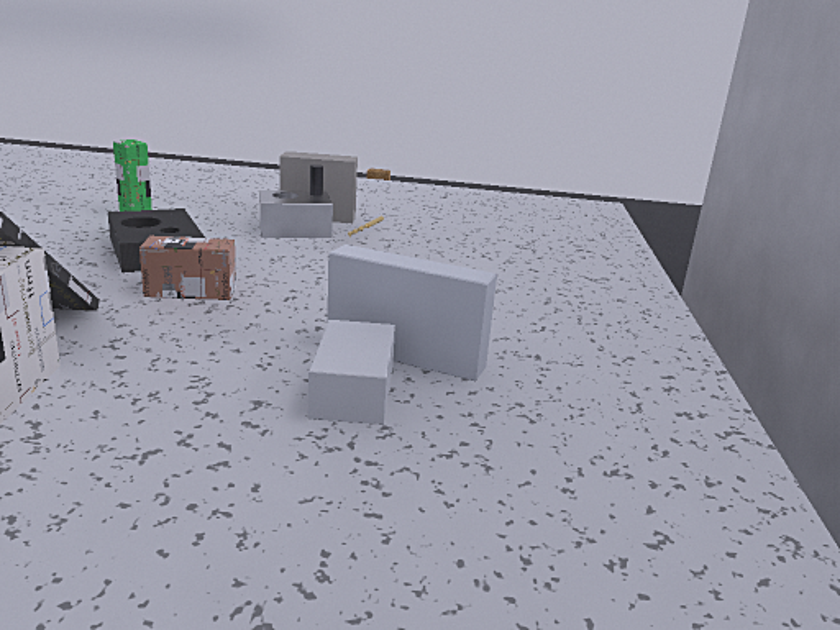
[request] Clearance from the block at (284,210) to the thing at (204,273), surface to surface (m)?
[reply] Approx. 0.123 meters.
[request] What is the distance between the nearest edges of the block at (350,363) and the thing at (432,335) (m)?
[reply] Approx. 0.006 meters.
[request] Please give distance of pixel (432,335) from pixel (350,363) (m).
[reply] Approx. 0.065 meters.
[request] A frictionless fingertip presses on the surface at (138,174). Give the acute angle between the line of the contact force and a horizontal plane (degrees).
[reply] Approx. 0 deg.
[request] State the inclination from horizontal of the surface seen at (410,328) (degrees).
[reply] Approx. 90 deg.
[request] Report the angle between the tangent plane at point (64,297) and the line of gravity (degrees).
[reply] Approx. 49 deg.
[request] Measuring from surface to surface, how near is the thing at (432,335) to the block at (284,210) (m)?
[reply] Approx. 0.205 meters.
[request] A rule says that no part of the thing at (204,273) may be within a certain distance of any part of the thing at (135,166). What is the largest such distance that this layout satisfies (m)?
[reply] Approx. 0.172 meters.
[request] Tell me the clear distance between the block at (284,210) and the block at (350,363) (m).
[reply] Approx. 0.243 meters.
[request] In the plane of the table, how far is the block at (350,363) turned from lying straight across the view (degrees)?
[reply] Approx. 88 deg.
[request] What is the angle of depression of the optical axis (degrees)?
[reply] Approx. 23 deg.
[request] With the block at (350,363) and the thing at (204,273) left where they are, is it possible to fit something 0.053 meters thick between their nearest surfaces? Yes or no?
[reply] Yes.
